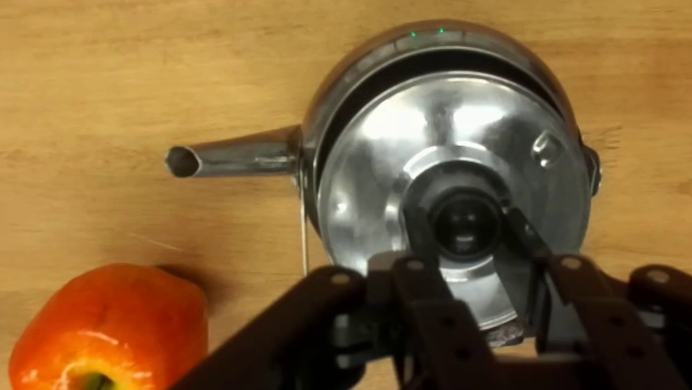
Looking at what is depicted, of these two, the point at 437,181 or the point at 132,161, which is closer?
the point at 437,181

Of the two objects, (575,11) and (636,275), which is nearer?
(636,275)

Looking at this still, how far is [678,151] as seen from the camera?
25.0 cm

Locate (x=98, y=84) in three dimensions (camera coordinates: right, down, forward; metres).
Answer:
(-0.119, -0.053, 0.254)

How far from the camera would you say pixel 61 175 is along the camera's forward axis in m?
0.27

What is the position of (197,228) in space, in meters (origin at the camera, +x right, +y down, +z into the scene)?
(-0.078, 0.018, 0.276)

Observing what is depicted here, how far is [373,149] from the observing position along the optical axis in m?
0.17

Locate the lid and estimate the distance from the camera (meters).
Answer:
[446,125], 0.165 meters

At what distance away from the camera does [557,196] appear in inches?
6.73

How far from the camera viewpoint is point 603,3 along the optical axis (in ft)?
0.75

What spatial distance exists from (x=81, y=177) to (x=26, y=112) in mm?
39

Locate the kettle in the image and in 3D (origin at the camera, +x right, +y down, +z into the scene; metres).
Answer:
[432, 37], at (0.029, -0.053, 0.170)

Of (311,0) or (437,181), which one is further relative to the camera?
(311,0)

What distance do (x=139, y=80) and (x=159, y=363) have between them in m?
0.13

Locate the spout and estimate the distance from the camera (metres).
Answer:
(247, 154), 0.194 metres

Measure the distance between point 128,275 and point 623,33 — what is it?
253 millimetres

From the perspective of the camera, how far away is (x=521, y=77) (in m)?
0.17

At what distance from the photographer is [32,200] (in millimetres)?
275

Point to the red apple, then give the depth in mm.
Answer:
(114, 345), 207 mm

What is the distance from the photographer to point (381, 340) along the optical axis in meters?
0.12

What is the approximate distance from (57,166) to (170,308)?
0.10 m
